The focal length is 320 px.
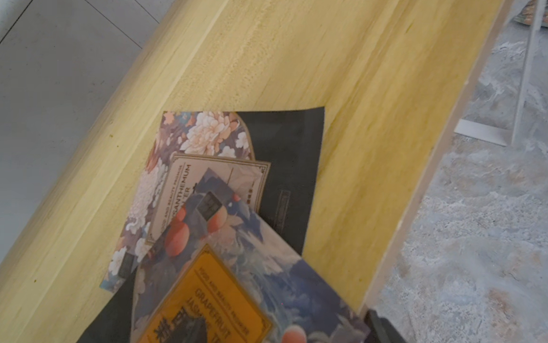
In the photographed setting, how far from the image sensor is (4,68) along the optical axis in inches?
12.91

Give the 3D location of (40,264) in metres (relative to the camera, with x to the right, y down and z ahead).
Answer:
(-0.120, 0.044, 0.174)

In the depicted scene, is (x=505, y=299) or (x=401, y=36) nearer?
(x=401, y=36)

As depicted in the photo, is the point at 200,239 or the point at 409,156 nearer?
the point at 409,156

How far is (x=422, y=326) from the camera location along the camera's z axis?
0.706 ft

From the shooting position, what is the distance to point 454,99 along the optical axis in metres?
0.092

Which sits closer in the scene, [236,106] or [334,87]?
[334,87]

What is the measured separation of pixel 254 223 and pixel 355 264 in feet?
0.109

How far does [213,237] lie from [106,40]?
1.157 ft

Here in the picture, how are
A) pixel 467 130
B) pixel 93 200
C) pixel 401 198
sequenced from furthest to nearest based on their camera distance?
pixel 467 130
pixel 93 200
pixel 401 198

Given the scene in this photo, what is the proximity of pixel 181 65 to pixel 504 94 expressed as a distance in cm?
23.7

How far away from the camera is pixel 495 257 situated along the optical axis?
8.13 inches

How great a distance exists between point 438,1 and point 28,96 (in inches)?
15.88

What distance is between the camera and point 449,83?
9.5cm

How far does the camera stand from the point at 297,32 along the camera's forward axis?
0.140 metres

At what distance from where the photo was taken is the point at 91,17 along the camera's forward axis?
35.2cm

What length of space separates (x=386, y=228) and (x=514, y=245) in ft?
0.565

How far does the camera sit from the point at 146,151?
165mm

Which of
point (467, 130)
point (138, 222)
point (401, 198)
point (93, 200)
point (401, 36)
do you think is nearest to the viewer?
point (401, 198)

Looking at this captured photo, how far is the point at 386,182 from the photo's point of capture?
0.093 metres

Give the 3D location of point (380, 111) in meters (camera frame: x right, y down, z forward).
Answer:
(0.035, -0.019, 0.103)

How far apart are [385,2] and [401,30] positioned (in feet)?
0.055

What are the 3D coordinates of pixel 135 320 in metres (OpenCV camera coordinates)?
(-0.047, 0.047, 0.115)
